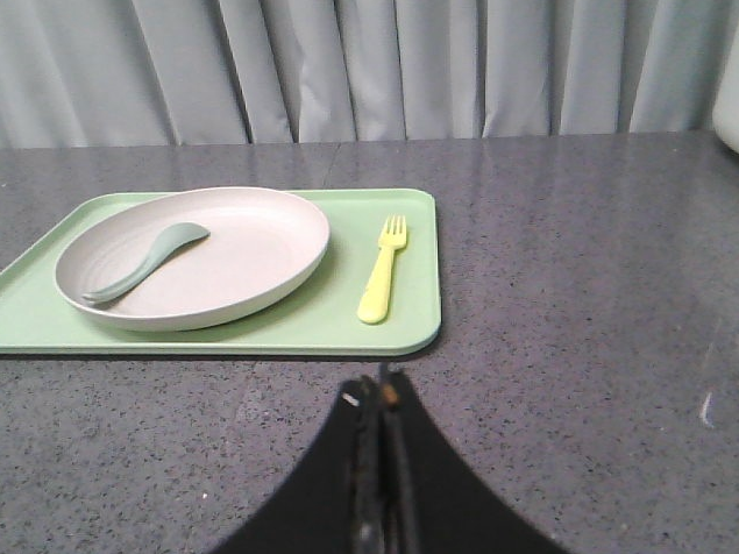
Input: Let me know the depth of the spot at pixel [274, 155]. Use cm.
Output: Estimated at 76.2 cm.
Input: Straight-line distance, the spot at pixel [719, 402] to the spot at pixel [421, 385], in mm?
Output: It comes to 175 mm.
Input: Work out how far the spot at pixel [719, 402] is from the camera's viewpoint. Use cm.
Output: Approximately 34.4 cm.
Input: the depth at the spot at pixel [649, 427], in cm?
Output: The camera is 33.0 cm from the spot at pixel [649, 427].
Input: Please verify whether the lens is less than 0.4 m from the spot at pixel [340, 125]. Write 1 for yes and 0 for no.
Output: 0
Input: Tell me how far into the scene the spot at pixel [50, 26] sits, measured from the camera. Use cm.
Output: Close to 74.3 cm.
